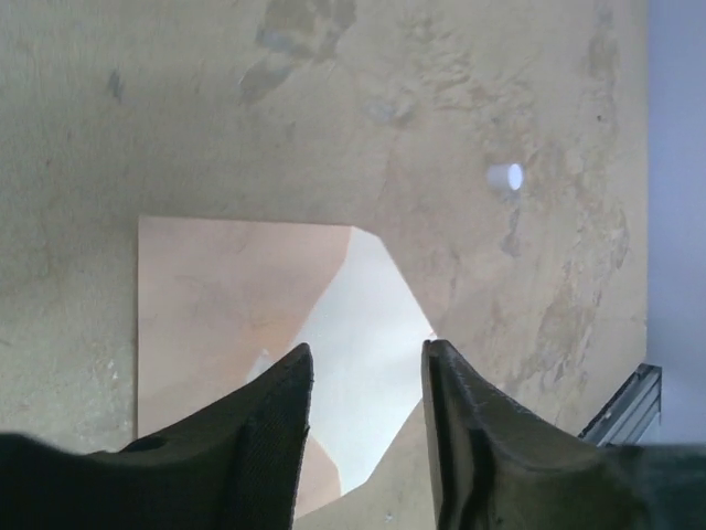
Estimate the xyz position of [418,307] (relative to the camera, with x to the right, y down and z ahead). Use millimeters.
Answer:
(45, 28, 314)

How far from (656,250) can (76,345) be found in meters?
0.706

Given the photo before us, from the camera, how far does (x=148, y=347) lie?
0.206m

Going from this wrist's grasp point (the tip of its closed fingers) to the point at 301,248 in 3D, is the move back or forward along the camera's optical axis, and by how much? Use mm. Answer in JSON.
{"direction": "forward", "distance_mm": 103}

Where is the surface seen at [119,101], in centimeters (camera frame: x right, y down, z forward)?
(-9.0, -6.4, 19.3)

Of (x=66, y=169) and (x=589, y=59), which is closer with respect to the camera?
(x=66, y=169)

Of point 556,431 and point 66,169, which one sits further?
point 66,169

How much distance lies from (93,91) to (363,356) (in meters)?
0.186

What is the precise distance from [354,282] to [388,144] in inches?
3.41

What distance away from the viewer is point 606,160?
50.4cm

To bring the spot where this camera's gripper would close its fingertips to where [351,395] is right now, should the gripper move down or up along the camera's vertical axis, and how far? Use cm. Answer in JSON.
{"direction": "down", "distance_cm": 5.1}

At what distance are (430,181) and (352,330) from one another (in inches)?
4.48

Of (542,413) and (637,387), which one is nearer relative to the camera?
(542,413)

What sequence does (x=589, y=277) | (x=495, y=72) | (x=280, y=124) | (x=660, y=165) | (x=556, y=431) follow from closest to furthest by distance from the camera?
(x=556, y=431)
(x=280, y=124)
(x=495, y=72)
(x=589, y=277)
(x=660, y=165)

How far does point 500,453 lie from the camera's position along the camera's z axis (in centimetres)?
6.3

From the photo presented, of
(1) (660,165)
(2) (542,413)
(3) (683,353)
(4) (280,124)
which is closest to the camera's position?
(4) (280,124)

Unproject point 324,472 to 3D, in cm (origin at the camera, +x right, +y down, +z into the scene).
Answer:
(-1.5, 11.8, 27.1)

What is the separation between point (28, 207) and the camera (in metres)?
0.178

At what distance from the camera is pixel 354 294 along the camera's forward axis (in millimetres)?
277

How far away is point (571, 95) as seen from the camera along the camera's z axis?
0.439 m

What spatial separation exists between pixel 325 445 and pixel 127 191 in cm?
16.8

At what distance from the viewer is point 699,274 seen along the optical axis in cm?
60.7

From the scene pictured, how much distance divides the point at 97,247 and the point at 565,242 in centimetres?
40.5

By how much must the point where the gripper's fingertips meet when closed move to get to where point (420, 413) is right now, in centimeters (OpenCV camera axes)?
(4.1, 7.8, 17.9)

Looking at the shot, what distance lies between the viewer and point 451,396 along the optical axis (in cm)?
9.5

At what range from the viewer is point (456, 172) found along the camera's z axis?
0.332 meters

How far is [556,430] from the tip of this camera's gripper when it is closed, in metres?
0.076
